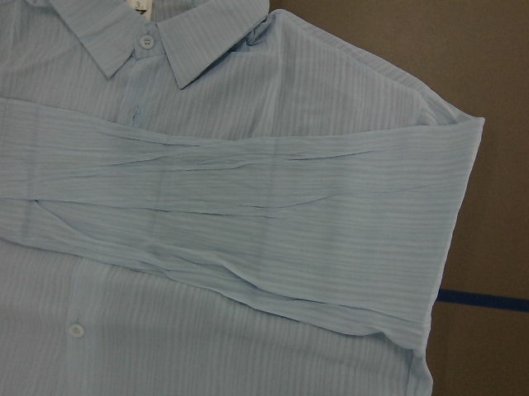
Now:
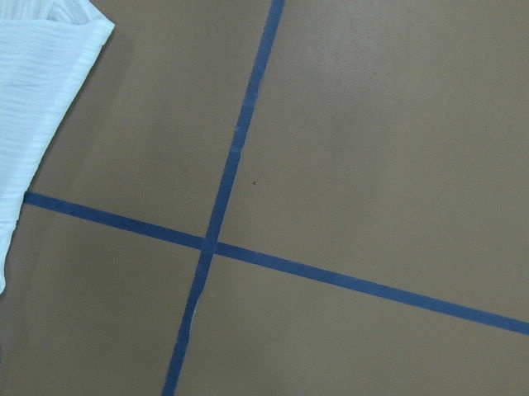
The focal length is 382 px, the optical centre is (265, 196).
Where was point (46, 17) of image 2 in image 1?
[416, 123]
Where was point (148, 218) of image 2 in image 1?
out of view
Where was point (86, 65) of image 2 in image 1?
[474, 161]
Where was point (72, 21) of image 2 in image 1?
[438, 123]
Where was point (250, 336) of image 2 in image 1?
out of view
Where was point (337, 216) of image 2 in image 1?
out of view
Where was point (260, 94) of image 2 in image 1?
out of view
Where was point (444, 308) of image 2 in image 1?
out of view
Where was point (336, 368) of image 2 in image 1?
out of view
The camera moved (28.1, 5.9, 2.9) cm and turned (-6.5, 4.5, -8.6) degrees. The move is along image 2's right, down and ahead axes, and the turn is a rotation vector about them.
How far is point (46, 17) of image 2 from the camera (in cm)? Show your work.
Same point in image 1: (416, 123)
Lens distortion: small
Without the rotation = (416, 123) rotated by (6.5, -4.5, 8.6) degrees = (398, 101)
Shift in x = 398 - 46 = 352 px
Pixels from centre = 398 - 265 = 133 px
Depth = (focal length * move right - pixels from centre * move ahead) / shift = (382 * 28.1 - 133 * 2.9) / 352 = (10734.2 - 385.7) / 352 = 10348.5 / 352 = 29.4 cm
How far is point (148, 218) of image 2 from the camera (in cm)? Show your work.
Same point in image 1: out of view, so can't triangulate
Depth: about 29.7 cm
